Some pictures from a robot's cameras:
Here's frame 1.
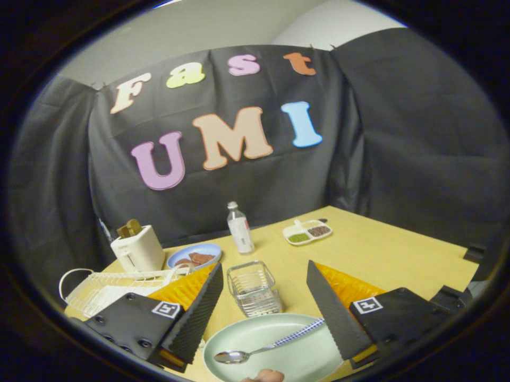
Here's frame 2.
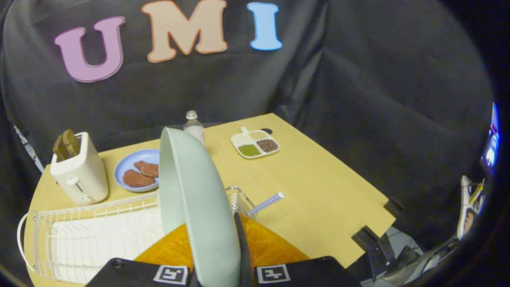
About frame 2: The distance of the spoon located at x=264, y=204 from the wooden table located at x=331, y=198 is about 283 millimetres.
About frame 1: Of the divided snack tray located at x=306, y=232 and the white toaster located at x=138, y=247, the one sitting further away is the divided snack tray.
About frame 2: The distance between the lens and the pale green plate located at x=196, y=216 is 77 millimetres.
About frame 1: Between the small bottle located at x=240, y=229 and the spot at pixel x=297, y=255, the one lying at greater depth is the small bottle located at x=240, y=229.
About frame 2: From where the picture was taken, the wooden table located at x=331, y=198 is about 512 millimetres away.
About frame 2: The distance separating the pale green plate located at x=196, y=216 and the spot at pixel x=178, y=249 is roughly 30 millimetres.
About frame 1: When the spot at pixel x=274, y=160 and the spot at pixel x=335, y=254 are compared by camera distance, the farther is the spot at pixel x=274, y=160.
